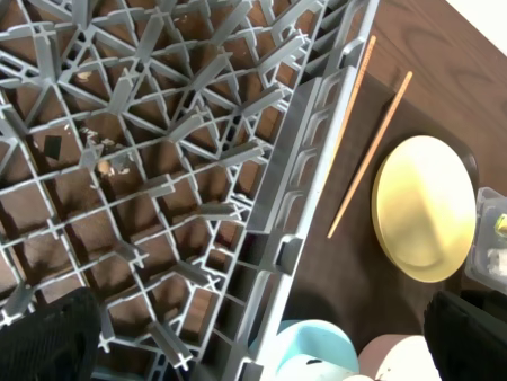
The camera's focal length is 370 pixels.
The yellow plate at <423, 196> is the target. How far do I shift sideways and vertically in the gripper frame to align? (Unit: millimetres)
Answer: 211 millimetres to the right, then 163 millimetres down.
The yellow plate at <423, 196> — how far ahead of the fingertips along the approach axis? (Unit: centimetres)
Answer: 35.5 centimetres.
